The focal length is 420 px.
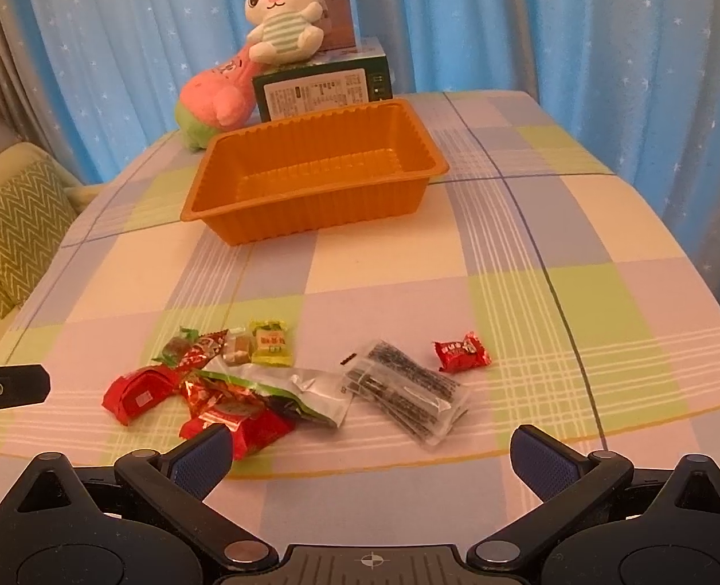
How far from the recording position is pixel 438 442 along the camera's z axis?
248mm

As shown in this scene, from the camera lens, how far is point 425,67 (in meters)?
0.861

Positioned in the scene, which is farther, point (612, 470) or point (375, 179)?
point (375, 179)

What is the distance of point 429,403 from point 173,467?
0.639 ft

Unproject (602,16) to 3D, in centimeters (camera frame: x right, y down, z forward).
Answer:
(49.1, -58.6, 64.7)

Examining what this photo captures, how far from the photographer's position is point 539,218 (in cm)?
42.8

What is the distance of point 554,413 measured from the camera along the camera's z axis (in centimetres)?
26.0

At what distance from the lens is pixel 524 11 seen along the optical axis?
2.132 feet

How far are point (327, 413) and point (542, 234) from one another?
0.282 m

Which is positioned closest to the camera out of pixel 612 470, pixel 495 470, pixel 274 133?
pixel 612 470

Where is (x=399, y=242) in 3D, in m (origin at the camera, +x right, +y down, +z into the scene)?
(0.039, -0.050, 0.425)

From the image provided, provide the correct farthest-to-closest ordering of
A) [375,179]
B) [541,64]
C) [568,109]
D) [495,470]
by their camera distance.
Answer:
1. [568,109]
2. [541,64]
3. [375,179]
4. [495,470]

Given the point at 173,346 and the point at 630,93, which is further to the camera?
the point at 630,93

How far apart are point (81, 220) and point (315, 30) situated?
0.476 m

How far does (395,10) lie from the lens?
2.367 feet

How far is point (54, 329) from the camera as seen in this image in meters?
0.408

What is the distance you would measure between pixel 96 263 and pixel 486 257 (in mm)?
481

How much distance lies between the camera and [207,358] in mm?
315

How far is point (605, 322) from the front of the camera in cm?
31.0

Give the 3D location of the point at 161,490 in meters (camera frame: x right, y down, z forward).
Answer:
(-0.039, 0.038, 0.071)

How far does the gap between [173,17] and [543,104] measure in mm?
923

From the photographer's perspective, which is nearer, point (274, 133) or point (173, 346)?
point (173, 346)

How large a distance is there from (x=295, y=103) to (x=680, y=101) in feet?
2.691
